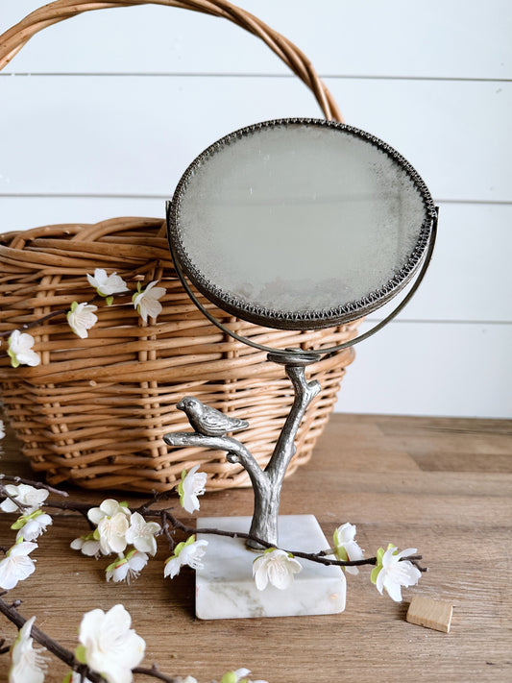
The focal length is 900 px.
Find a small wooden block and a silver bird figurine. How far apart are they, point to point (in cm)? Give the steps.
Small wooden block: pixel (430, 613), depth ≈ 56.8 cm
Silver bird figurine: pixel (208, 418), depth ≈ 56.2 cm
Offset across the image ≈ 18.6 cm
Depth offset = 56.8 - 56.2 = 0.6 cm
Distance = √(offset across the image² + depth offset²) = √(18.6² + 0.6²) = 18.6 cm
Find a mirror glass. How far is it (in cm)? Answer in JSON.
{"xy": [299, 223], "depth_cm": 57.1}
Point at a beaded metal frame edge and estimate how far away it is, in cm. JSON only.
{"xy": [307, 316], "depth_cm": 54.8}
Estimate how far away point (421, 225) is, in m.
0.56
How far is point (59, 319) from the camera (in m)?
0.66
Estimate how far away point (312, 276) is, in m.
0.56
